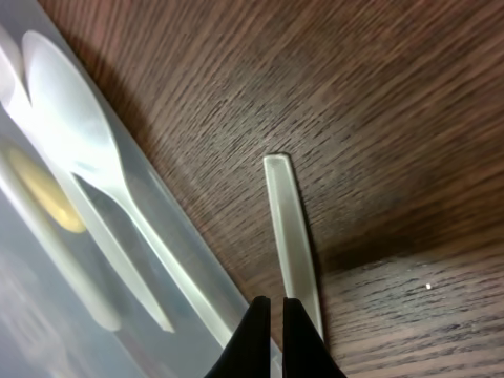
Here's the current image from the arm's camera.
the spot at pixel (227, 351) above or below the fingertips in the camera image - below
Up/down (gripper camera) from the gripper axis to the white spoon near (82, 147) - up
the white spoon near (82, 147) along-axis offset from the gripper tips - 4 cm
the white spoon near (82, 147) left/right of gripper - left
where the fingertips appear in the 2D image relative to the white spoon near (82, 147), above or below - below
